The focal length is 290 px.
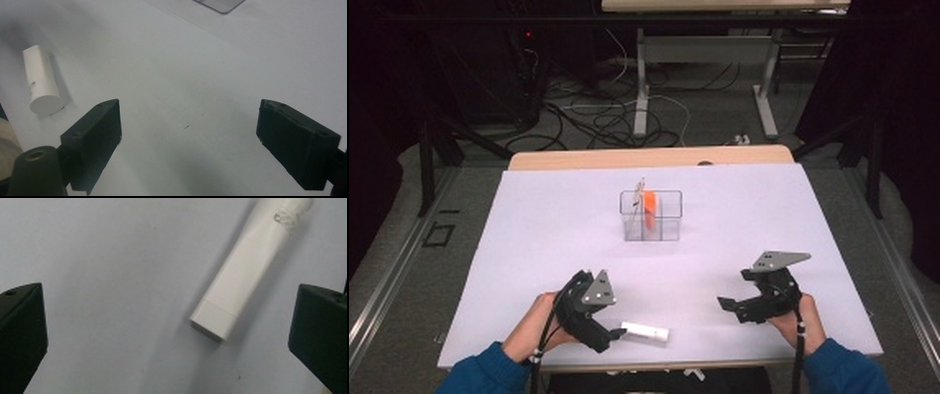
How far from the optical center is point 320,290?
0.311ft

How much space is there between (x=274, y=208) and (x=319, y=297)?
0.256ft

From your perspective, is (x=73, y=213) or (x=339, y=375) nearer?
(x=339, y=375)

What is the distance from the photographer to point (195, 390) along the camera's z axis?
5.94 inches

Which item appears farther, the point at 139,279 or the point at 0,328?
the point at 139,279

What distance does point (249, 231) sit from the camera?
154 millimetres

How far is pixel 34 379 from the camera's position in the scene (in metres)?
0.154

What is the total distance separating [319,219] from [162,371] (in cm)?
12.5

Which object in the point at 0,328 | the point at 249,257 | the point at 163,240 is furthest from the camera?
the point at 163,240

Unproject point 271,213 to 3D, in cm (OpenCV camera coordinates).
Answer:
(5.0, -4.2, 15.3)

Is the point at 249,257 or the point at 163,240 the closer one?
the point at 249,257

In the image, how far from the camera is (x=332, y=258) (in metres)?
0.169

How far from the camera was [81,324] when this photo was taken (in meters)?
0.162

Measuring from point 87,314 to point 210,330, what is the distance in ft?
0.227

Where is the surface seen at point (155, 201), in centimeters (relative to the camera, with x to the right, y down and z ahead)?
(-1.1, -5.9, 18.3)

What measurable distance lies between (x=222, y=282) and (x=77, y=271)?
0.278 feet

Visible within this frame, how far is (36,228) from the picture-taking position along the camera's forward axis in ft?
0.594

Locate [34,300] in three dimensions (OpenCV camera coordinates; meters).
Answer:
(-0.044, 0.001, 0.088)

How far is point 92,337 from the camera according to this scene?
160 mm

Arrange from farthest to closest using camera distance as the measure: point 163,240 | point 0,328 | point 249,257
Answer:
point 163,240 → point 249,257 → point 0,328

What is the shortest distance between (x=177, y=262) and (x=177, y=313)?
3.1cm

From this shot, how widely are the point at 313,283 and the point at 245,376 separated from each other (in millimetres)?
63

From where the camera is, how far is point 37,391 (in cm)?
15.2
